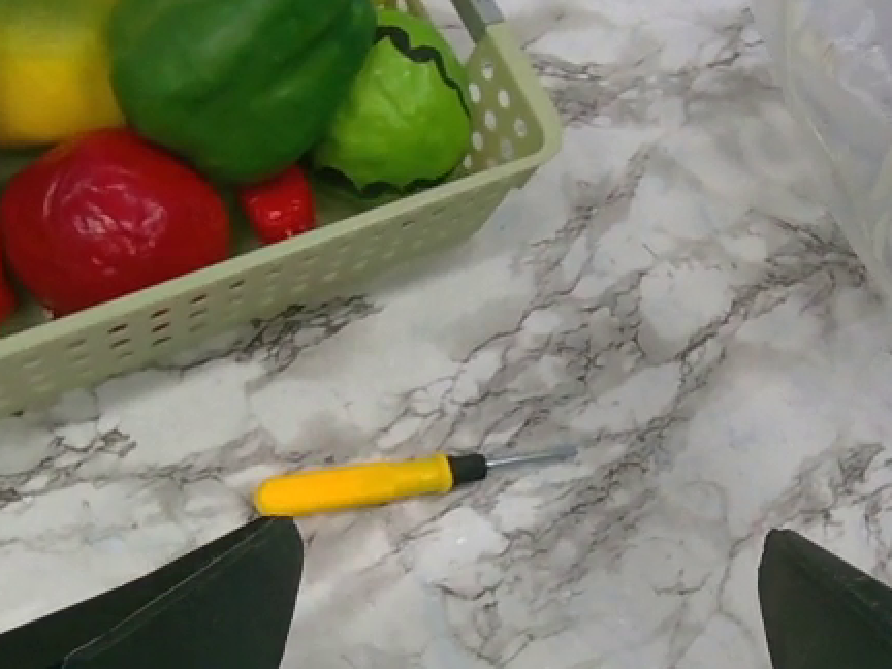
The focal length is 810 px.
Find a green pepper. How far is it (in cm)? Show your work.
Position in the image: (242, 40)
Edge pixels: (112, 62), (362, 62)
Apparent span = 362 - 112 = 250 px
True span ~ 8.4 cm
Distance from the camera = focal length * true span / apparent span = 810 * 8.4 / 250 = 27.2 cm
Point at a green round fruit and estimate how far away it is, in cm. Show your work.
Position in the image: (397, 137)
Edge pixels: (368, 196), (443, 37)
Apparent span = sqrt((443 - 368)**2 + (196 - 37)**2) = 176 px
True span ~ 7.2 cm
Distance from the camera = focal length * true span / apparent span = 810 * 7.2 / 176 = 33.1 cm
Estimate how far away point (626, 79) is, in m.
0.480
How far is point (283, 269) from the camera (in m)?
0.313
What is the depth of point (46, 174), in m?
0.274
